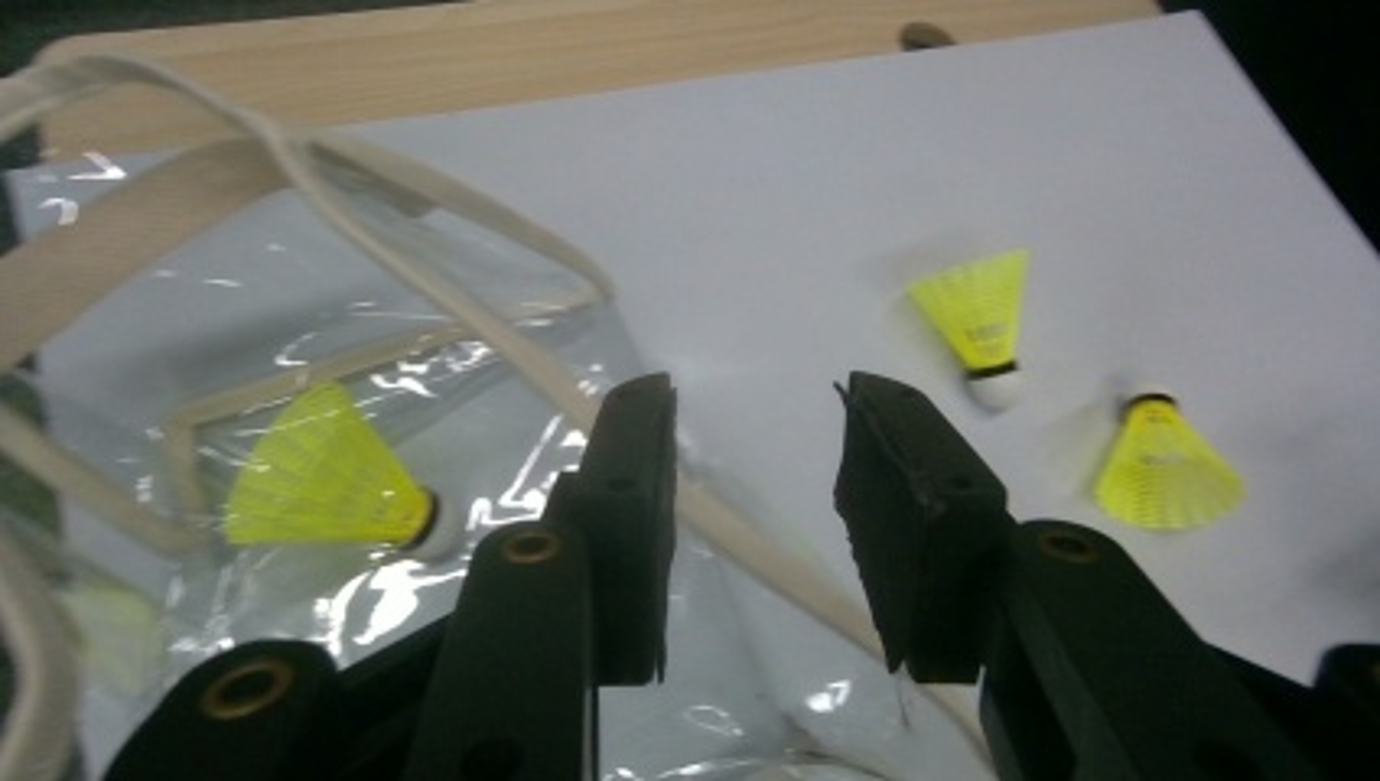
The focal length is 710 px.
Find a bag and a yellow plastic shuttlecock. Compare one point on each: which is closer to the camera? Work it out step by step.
Bag: pixel (271, 284), depth ≈ 33.5 cm
Yellow plastic shuttlecock: pixel (1170, 486), depth ≈ 38.8 cm
Comparison: 33.5 < 38.8
Closer: bag
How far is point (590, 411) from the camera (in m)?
0.14
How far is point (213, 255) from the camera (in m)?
0.33
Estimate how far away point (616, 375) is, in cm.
35.6
